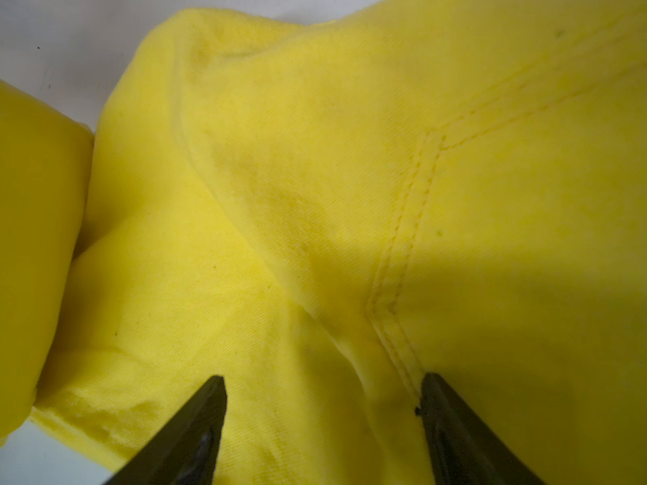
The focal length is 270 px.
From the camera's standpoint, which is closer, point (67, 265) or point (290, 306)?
point (290, 306)

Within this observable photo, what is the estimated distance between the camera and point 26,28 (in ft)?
1.16

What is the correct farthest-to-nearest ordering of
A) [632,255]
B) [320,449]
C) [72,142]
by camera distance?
1. [72,142]
2. [320,449]
3. [632,255]

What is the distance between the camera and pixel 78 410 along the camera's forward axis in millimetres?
171

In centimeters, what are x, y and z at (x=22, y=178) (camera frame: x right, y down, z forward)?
(-15.6, -3.1, 13.8)

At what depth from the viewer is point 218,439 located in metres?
0.09

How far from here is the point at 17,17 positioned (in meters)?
0.38

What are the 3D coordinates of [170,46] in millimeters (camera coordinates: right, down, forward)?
(-77, -93, 134)

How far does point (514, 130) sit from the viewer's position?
0.296ft

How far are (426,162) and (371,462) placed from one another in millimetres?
108

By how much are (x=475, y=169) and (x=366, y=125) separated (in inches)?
1.61

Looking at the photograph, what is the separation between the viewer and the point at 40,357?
166 millimetres

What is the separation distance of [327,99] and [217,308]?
105 mm

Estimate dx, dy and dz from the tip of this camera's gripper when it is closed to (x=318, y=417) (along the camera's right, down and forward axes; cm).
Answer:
(0.0, 1.8, 1.7)

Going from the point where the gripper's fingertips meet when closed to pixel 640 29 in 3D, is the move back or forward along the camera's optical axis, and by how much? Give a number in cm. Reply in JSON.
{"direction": "back", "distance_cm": 1.9}

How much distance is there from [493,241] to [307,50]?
9.5 cm

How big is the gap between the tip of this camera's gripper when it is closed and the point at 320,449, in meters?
0.03

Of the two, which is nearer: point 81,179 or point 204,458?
point 204,458

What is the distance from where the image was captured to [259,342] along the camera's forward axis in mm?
129

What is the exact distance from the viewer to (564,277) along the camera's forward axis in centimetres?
8.7

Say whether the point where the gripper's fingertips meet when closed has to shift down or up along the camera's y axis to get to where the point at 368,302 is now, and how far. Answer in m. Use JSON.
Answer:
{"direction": "up", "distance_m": 0.026}

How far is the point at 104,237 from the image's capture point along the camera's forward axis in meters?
0.17

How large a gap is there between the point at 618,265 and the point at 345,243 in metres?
0.08

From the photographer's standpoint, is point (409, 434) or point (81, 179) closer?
point (409, 434)

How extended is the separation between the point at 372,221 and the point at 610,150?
0.07m

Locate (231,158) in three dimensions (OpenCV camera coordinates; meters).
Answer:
(-0.039, -0.033, 0.114)

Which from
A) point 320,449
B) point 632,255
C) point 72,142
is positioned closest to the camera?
point 632,255
